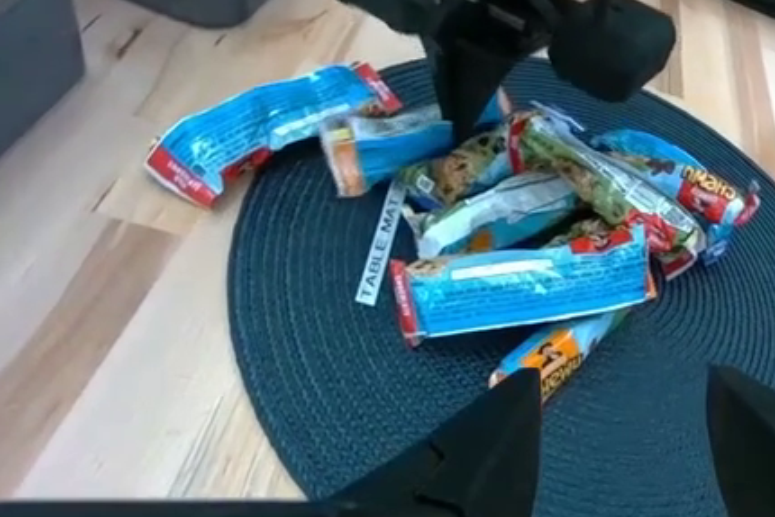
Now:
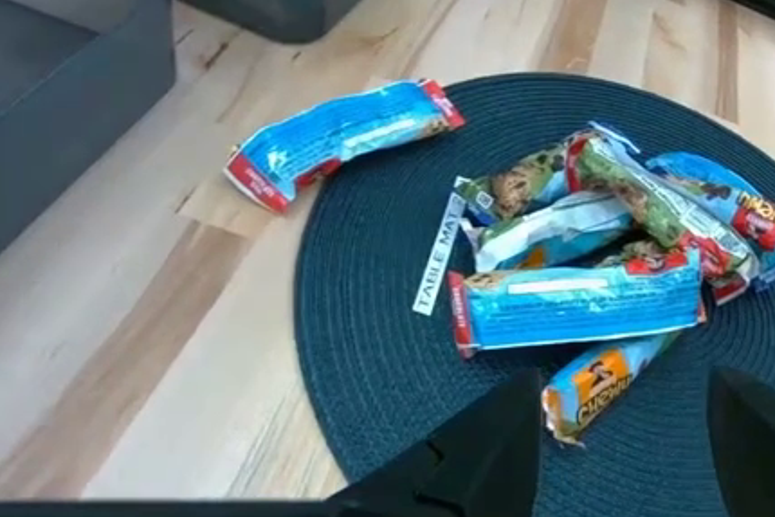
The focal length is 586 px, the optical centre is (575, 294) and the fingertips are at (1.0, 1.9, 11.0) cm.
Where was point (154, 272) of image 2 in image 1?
[72, 275]
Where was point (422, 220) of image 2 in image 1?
[362, 208]
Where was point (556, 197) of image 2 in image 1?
[499, 179]
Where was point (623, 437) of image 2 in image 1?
[577, 416]
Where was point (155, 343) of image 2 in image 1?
[78, 348]
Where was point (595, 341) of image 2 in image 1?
[544, 322]
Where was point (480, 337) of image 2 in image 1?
[426, 325]
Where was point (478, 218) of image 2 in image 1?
[419, 204]
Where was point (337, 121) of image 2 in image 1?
[265, 109]
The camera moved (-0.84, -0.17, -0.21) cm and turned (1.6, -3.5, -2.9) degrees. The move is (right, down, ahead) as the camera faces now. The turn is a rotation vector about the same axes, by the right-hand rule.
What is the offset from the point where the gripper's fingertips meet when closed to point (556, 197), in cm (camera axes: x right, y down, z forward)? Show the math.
Match in image 1: (499, 179)
Lens distortion: small
Without the rotation = (499, 179) rotated by (-1.6, 3.5, 2.9) degrees = (541, 194)
Disparity in x = 541 - 556 = -15 px
Pixels from centre = 541 - 575 = -34 px
Depth = (focal length * move right - pixels from centre * move ahead) / disparity = (586 * (-0.84) - (-34) * (-0.21)) / (-15) = (-492.24 - 7.14) / (-15) = -499.38 / (-15) = 33.3 cm
Right of the camera = (x - centre x) * depth / focal length = (556 - 575) * 33.3 / 586 = -1.1 cm
Down from the camera = (y - centre y) * depth / focal length = (197 - 294) * 33.3 / 586 = -5.5 cm
Offset = (right, down, depth) - fingertips = (-1.1, -5.5, 33.3) - (1.0, 1.9, 11.0) = (-2.1, -7.4, 22.3) cm
Between the fingers? no
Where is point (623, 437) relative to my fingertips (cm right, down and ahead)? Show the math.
Match in image 1: (577, 416)
Lens distortion: small
Without the rotation = (577, 416) rotated by (-1.6, 3.5, 2.9) degrees = (606, 434)
Disparity in x = 606 - 623 = -17 px
Pixels from centre = 606 - 575 = 31 px
Depth = (focal length * move right - pixels from centre * move ahead) / disparity = (586 * (-0.84) - 31 * (-0.21)) / (-17) = (-492.24 - (-6.51)) / (-17) = -485.73 / (-17) = 28.6 cm
Right of the camera = (x - centre x) * depth / focal length = (623 - 575) * 28.6 / 586 = 2.3 cm
Down from the camera = (y - centre y) * depth / focal length = (437 - 294) * 28.6 / 586 = 7.0 cm
Offset = (right, down, depth) - fingertips = (2.3, 7.0, 28.6) - (1.0, 1.9, 11.0) = (1.3, 5.1, 17.6) cm
Between the fingers? no
